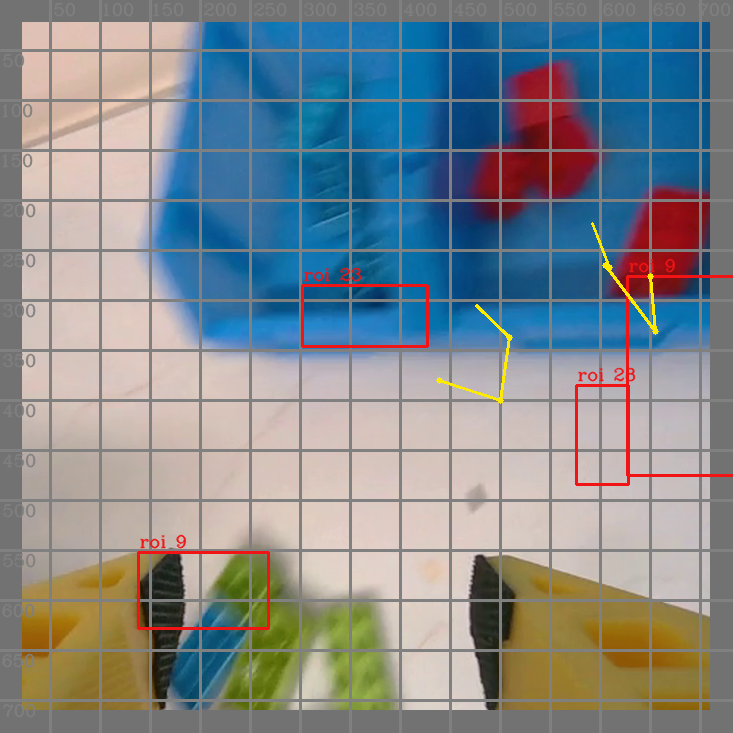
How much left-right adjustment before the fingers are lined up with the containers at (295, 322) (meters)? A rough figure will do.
left by 0.02
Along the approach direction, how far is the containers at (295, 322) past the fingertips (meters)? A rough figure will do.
0.25
